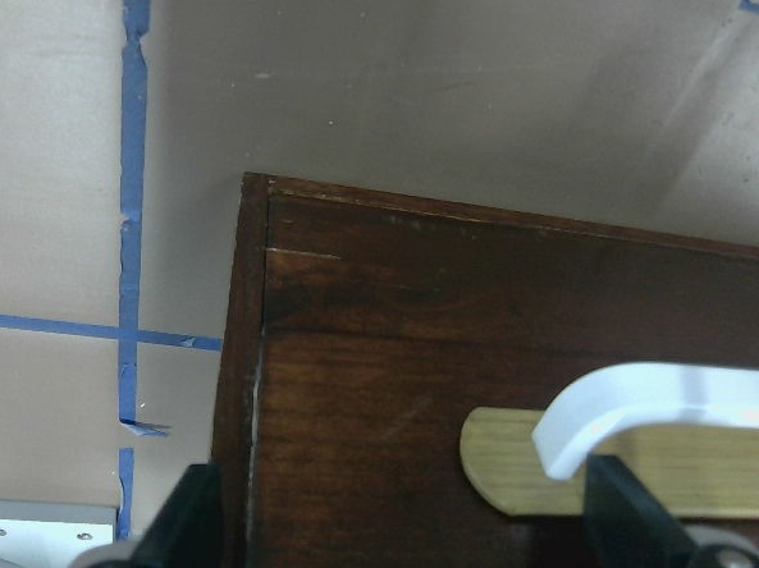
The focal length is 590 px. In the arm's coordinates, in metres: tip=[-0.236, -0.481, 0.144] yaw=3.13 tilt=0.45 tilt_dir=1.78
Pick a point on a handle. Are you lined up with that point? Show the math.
Handle: pixel (644, 402)
Where the gripper would land: (377, 374)
Error right in the image ≈ 0.072 m
Error up in the image ≈ 0.010 m (measured parallel to the ground, though from here the point appears below the landing spot)
Image right, in the arm's axes = (cos(yaw), sin(yaw)) = (cos(3.13), sin(3.13)) = (-1.000, 0.012)
Image up, in the arm's axes = (-sin(yaw), cos(yaw)) = (-0.012, -1.000)
Move = error right · image right + error up · image up = 0.072 · (-1.000, 0.012) + 0.010 · (-0.012, -1.000) = (-0.072, -0.009) m
Goal = tip + move = (-0.236, -0.481) + (-0.072, -0.009) = (-0.308, -0.490) m
Length of the move = √((-0.072)² + (-0.009)²) = 0.073 m
Lined up (within 0.02 m)? 0.073 ≥ 0.02, so no
